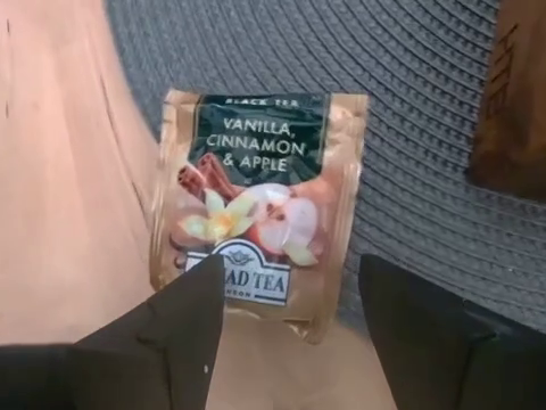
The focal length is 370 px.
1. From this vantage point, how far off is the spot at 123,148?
13.3 centimeters
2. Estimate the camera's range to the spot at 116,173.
13.1 centimeters
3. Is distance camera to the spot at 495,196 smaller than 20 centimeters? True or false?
true
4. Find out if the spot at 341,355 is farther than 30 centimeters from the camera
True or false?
false
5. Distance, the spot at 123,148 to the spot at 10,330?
7.4 centimeters
